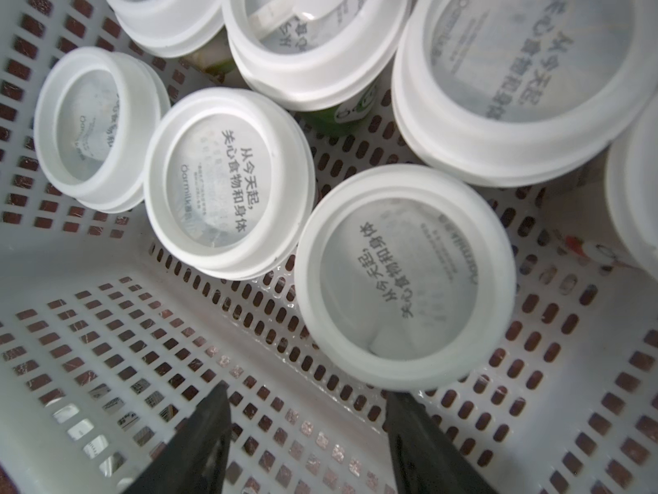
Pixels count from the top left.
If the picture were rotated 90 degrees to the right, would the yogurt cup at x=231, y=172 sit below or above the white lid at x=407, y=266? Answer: above
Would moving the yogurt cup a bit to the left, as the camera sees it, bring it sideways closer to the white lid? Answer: no
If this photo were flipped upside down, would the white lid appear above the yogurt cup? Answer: yes
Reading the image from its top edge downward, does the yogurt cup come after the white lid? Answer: no
